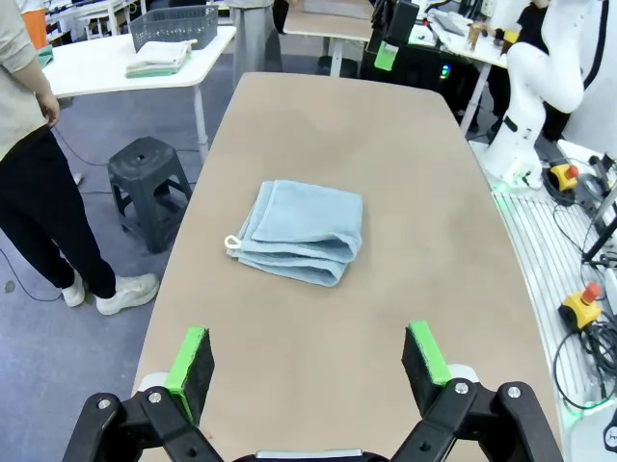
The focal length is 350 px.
camera-to-point (114, 260) distance - 1.54 metres
point (413, 50) depth - 1.75 metres
closer: point (70, 39) or point (213, 309) - point (213, 309)
camera range to point (199, 50) - 1.08 metres
depth reading for point (13, 184) - 0.69 metres
sensor-to-point (181, 155) distance - 2.05 metres
